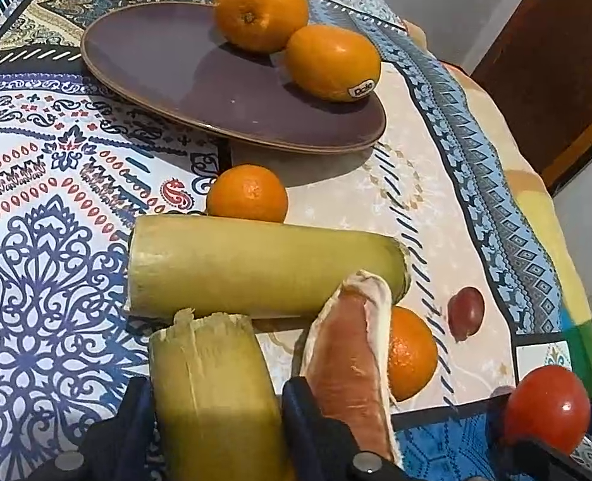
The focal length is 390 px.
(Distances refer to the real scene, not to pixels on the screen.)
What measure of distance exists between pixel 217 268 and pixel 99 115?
120 millimetres

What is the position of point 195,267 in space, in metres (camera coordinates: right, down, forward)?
(-0.030, 0.008, 0.113)

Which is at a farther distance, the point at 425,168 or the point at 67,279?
the point at 425,168

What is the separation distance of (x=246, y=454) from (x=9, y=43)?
282mm

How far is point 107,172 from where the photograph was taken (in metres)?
0.157

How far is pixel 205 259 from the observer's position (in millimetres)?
115

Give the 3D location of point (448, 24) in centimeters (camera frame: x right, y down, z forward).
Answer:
(84.4, -113.4, 171.0)

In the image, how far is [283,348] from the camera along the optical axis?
0.462 feet

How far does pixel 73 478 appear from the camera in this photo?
58mm

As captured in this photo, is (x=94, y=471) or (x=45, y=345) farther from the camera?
(x=45, y=345)

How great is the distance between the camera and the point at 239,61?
241 millimetres

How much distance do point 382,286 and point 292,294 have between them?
1.19 inches

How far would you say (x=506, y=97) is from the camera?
1761 millimetres

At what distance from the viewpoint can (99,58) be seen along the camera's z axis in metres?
0.176

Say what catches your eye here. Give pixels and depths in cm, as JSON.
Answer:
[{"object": "pomelo wedge", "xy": [353, 375], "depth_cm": 11.0}, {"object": "purple plate", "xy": [193, 78], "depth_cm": 21.1}]

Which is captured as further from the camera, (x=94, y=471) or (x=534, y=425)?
(x=534, y=425)

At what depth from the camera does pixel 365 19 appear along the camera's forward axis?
41.5 centimetres

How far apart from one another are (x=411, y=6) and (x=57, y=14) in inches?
70.35
